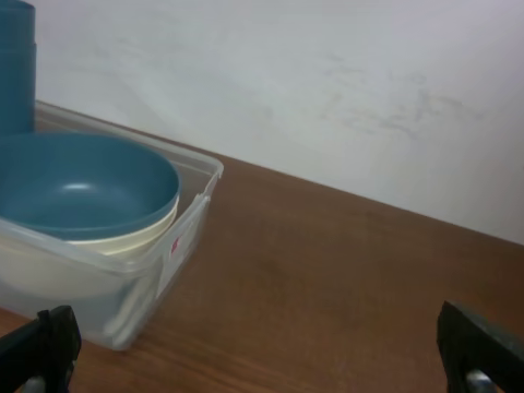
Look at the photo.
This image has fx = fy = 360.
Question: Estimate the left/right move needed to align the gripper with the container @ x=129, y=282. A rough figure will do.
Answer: left 8 cm

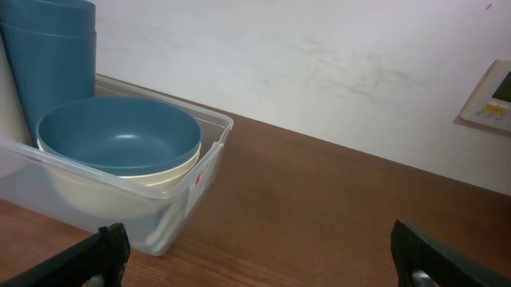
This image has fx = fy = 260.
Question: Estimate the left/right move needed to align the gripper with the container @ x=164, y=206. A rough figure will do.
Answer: left 8 cm

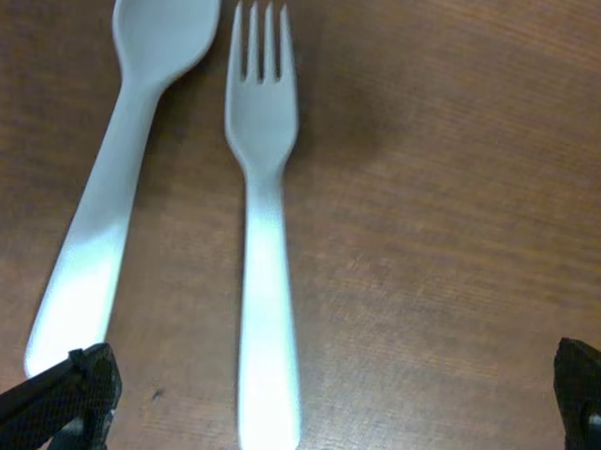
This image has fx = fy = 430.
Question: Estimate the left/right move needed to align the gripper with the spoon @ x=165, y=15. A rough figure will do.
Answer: left 6 cm

